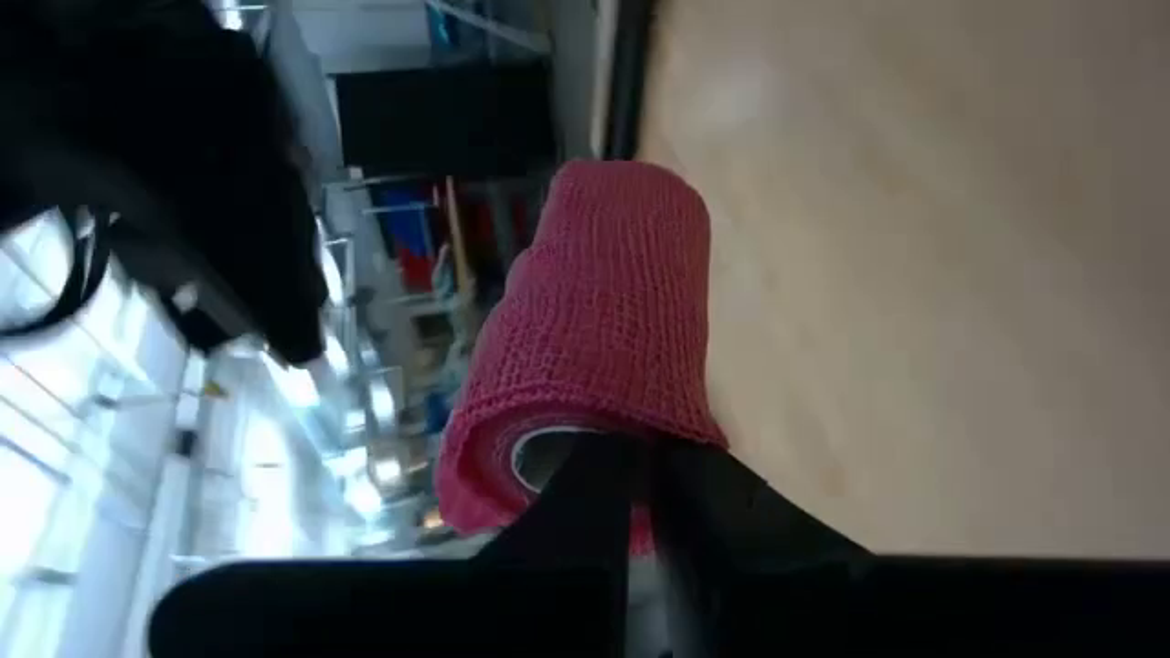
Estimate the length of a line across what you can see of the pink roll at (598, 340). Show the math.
Physical span: about 4.2 cm
Opposite edges: (476, 350), (706, 333)
Span in pixels = sqrt((706 - 476)^2 + (350 - 333)^2) = 231 px
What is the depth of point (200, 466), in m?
4.090
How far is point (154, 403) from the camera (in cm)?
393.3
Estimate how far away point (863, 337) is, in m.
0.341
